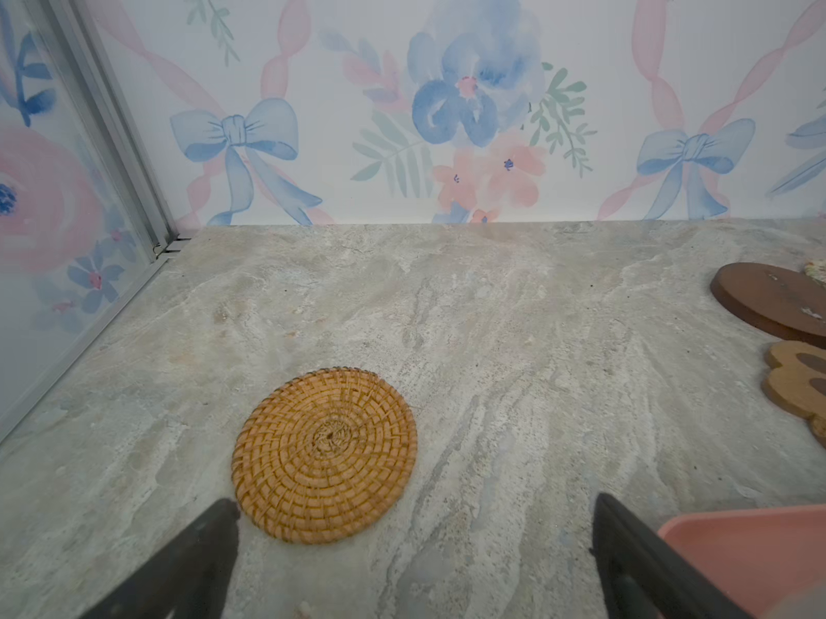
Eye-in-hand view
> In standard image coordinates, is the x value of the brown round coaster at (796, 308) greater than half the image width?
yes
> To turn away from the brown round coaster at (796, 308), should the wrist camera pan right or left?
left
